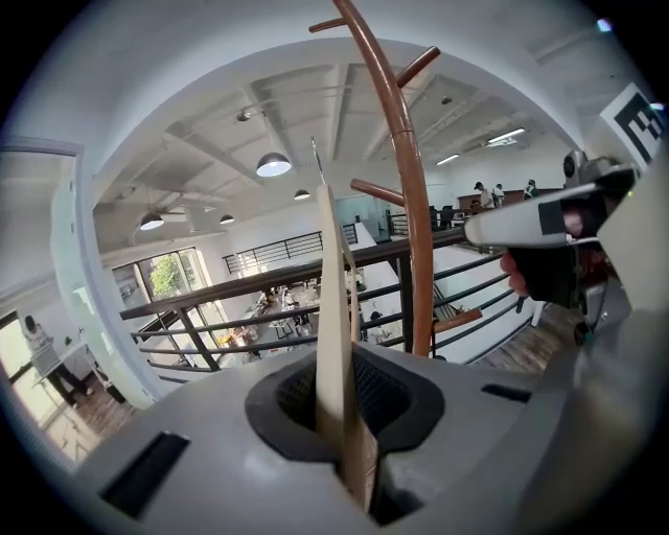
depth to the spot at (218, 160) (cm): 271
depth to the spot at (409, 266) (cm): 77
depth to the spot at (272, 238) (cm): 591
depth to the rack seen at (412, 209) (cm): 19
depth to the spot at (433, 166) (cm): 506
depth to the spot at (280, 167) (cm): 208
